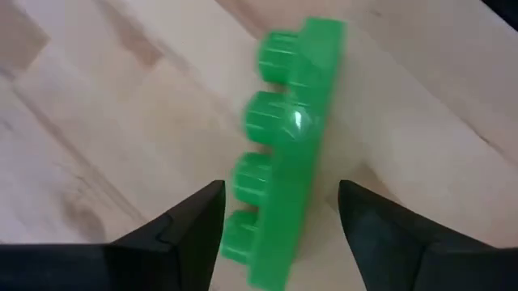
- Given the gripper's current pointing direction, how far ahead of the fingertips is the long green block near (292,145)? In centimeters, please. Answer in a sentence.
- Depth-wise, along the approach, the long green block near (292,145) lies in front of the fingers by 0.8 centimeters.
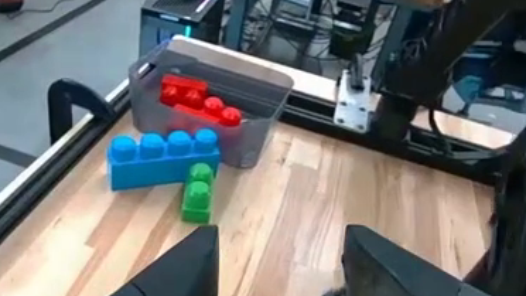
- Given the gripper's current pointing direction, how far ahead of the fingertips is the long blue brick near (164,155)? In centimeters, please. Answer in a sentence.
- Depth-wise, along the approach, the long blue brick near (164,155) lies in front of the fingers by 39.9 centimeters.
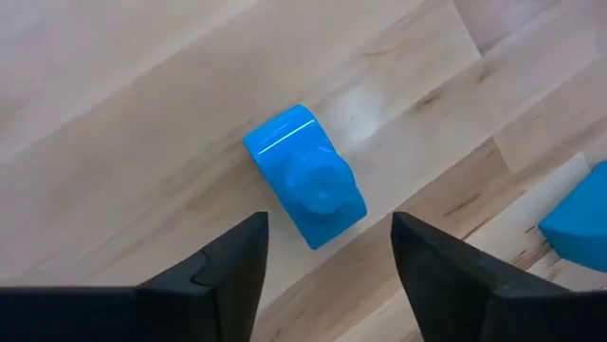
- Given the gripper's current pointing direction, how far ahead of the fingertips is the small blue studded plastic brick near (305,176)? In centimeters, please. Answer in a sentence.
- Depth-wise, along the approach, the small blue studded plastic brick near (305,176) lies in front of the fingers by 2.0 centimeters.
